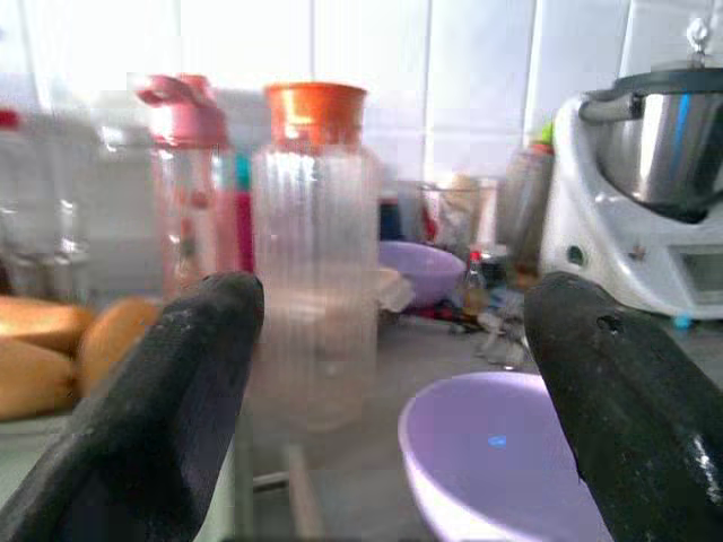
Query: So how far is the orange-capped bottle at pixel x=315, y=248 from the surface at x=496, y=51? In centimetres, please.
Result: My estimate is 60.5 cm.
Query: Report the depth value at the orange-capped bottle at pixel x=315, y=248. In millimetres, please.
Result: Roughly 301 mm from the viewpoint.
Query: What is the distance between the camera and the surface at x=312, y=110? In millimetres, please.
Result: It's about 291 mm away.
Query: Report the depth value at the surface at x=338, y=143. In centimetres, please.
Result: 29.4 cm or so.
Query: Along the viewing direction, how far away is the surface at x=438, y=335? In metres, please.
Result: Roughly 0.518 m from the viewpoint.
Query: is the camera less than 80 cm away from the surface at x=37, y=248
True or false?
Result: True
